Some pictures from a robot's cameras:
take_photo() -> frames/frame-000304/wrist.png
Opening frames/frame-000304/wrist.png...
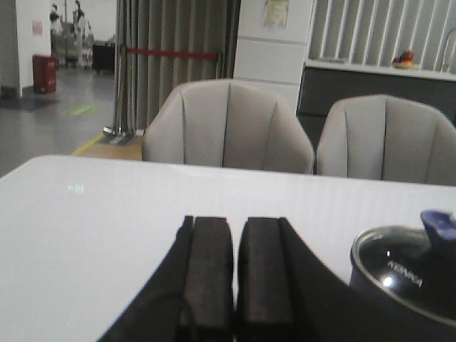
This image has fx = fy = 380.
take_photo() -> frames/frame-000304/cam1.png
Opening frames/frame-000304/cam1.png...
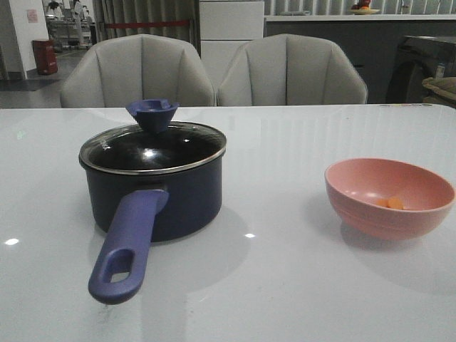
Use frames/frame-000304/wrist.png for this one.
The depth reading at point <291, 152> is 104.4 centimeters.
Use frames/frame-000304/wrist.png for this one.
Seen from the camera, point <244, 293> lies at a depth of 8.5 centimeters.
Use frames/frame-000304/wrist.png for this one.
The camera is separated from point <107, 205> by 63.8 centimeters.
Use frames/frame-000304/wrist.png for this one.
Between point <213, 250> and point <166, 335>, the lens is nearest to point <166, 335>.
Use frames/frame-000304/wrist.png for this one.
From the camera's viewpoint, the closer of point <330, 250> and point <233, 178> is point <330, 250>.
